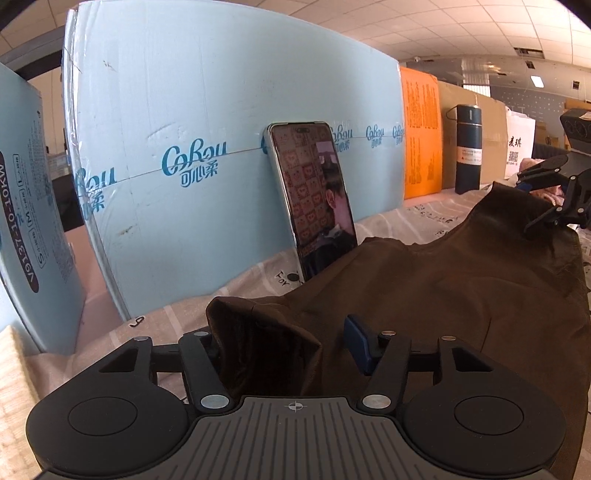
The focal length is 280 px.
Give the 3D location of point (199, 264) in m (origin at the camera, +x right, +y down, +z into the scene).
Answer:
(-0.075, 0.009, 0.204)

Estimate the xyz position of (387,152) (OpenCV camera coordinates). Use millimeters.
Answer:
(137, -153, 381)

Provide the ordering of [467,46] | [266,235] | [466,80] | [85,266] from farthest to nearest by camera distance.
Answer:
[466,80]
[467,46]
[85,266]
[266,235]

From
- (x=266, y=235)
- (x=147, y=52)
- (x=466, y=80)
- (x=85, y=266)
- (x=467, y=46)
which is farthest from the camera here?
(x=466, y=80)

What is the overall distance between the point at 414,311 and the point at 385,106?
321 millimetres

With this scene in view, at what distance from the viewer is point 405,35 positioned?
3340mm

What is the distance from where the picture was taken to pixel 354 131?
0.309m

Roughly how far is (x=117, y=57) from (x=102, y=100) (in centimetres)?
3.2

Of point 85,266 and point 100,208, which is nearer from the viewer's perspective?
point 100,208

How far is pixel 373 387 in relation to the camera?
0.211 ft

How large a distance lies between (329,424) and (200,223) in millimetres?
176

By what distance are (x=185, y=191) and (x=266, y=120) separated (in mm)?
94

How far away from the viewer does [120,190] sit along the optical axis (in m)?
0.147

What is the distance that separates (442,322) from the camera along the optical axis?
16.3 cm

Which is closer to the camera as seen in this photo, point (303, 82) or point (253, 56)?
point (253, 56)

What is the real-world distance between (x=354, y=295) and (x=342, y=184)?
5.11 inches

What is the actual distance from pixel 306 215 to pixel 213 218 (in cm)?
7.9

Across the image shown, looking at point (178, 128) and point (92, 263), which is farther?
point (92, 263)

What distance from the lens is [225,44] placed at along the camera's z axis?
0.166 m

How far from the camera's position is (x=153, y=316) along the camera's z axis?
178mm

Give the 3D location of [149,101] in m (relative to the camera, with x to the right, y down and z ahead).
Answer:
(-0.097, -0.101, 0.143)

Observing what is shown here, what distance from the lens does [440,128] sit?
534 millimetres

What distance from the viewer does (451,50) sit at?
3570 millimetres
